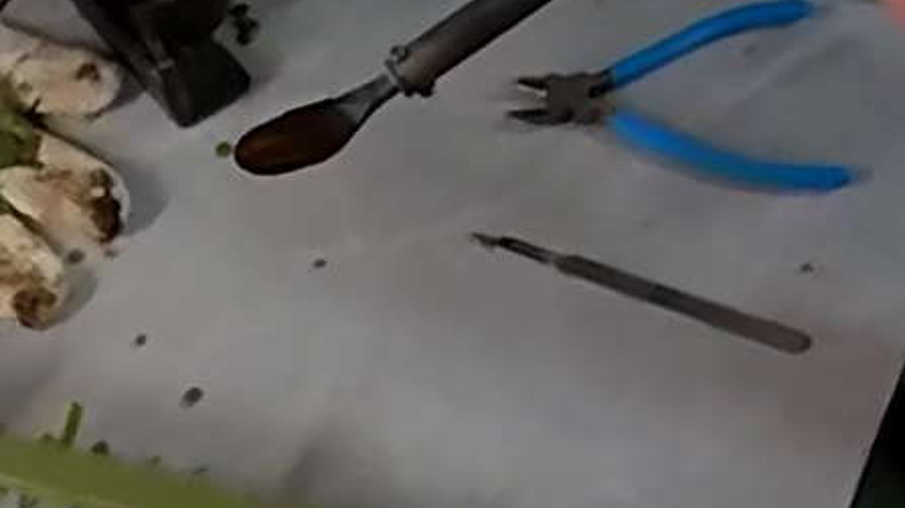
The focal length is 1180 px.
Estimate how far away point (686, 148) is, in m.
0.539
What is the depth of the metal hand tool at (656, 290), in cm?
48.7
